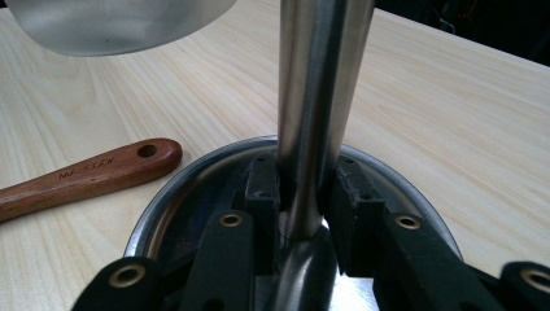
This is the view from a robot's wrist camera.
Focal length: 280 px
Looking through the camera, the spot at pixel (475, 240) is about 5.2 inches away.
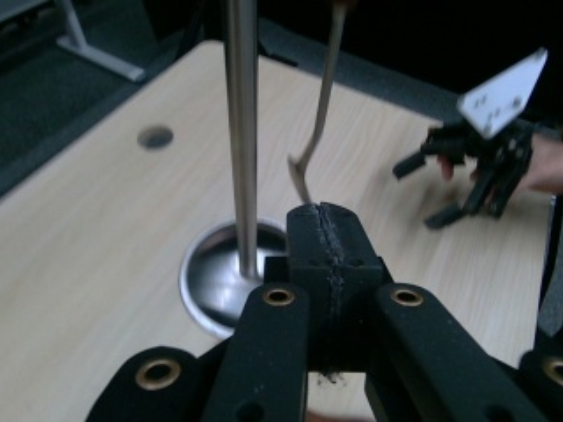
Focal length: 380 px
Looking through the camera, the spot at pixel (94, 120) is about 59.3 inches away.
